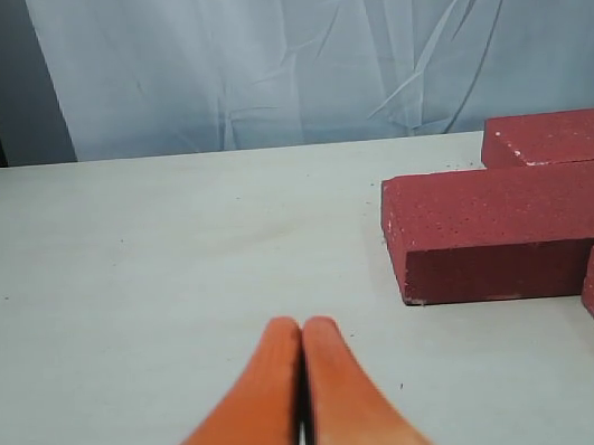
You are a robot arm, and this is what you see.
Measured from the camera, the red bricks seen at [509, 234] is 15.7 inches away.
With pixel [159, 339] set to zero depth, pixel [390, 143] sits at 10.7 inches.
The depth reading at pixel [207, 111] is 28.5 inches.
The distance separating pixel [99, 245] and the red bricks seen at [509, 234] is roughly 14.3 inches.
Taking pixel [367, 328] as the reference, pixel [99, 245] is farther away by 5.0 inches.
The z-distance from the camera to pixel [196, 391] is 14.2 inches.
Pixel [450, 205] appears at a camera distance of 17.3 inches.
